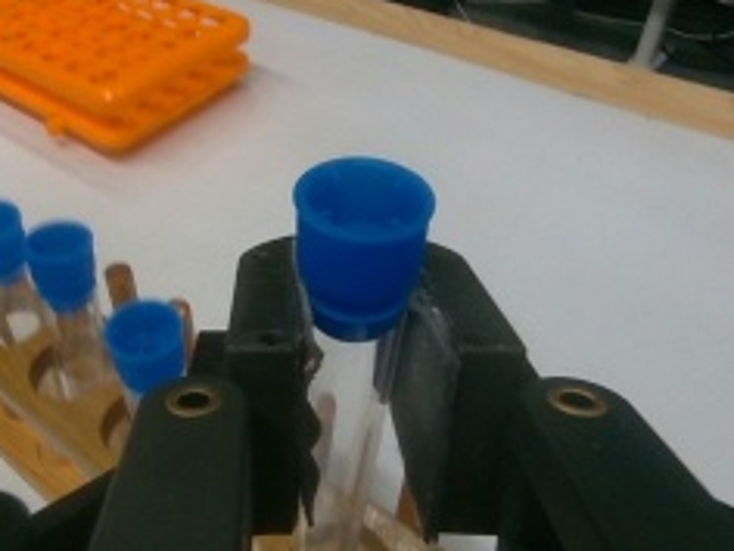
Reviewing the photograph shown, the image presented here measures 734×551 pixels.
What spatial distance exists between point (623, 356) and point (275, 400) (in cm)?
25.5

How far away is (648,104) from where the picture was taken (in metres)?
0.487

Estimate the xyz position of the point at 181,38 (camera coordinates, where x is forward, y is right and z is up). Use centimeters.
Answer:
(39.8, -11.3, 14.5)

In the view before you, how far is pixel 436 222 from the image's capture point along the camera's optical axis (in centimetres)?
35.9

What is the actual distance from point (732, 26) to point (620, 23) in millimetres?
272

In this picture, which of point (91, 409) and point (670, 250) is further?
point (670, 250)

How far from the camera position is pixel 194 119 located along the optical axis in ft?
1.377

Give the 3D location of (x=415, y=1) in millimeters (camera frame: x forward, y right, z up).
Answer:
(1809, 123, 728)

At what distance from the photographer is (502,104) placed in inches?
17.38

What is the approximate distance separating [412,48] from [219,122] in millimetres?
162

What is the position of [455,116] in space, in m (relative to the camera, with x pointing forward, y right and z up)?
(0.430, 0.054, 0.099)

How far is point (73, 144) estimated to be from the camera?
15.54 inches

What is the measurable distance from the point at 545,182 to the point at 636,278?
0.079 m

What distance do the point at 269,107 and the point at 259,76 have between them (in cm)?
4.1

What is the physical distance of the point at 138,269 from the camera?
32.3 cm

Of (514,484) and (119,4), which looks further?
(119,4)

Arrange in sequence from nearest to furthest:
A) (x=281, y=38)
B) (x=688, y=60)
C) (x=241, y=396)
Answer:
(x=241, y=396)
(x=281, y=38)
(x=688, y=60)

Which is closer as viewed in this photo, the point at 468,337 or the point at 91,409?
the point at 468,337

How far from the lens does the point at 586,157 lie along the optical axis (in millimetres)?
404

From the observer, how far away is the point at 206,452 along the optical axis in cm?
6.2

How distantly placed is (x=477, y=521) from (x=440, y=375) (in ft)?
0.065

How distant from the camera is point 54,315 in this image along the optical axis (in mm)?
161

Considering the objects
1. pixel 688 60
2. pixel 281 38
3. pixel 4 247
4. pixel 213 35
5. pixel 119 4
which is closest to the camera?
pixel 4 247
